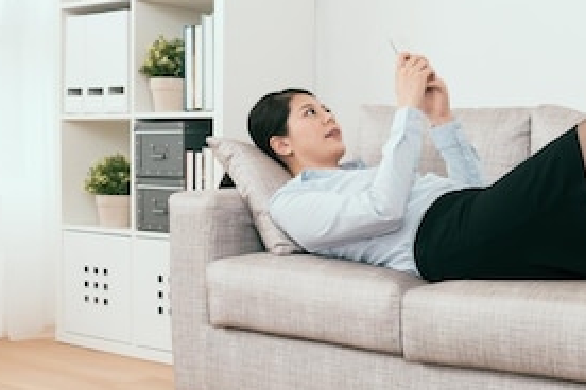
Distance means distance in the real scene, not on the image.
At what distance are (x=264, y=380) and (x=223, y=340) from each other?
159mm

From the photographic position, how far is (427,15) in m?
3.38

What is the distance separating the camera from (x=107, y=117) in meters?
3.70

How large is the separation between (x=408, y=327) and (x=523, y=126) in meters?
0.79

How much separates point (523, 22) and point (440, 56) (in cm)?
31

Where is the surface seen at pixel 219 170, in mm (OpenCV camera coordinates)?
(-227, -76, 3339)

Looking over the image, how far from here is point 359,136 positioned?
2917mm

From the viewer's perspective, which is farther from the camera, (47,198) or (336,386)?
(47,198)

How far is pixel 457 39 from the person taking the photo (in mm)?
3294

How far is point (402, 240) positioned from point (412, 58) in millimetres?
413

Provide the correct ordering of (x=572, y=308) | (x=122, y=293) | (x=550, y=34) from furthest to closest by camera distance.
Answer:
(x=122, y=293) → (x=550, y=34) → (x=572, y=308)

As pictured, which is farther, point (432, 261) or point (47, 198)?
point (47, 198)

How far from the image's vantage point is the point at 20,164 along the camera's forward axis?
12.9 feet

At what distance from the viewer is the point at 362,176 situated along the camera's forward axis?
2.41 m

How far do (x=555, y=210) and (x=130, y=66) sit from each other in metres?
2.00

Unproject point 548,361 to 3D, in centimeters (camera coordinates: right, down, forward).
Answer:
(47, 31, 186)

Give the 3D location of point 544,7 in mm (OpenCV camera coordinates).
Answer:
(761, -571, 3087)

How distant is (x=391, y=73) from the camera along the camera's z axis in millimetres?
3471

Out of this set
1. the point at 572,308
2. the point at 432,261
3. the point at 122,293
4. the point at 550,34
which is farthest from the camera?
the point at 122,293

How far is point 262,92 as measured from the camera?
11.5ft

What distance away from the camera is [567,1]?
303 centimetres

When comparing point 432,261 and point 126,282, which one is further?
point 126,282

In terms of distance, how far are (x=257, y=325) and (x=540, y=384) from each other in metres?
0.72
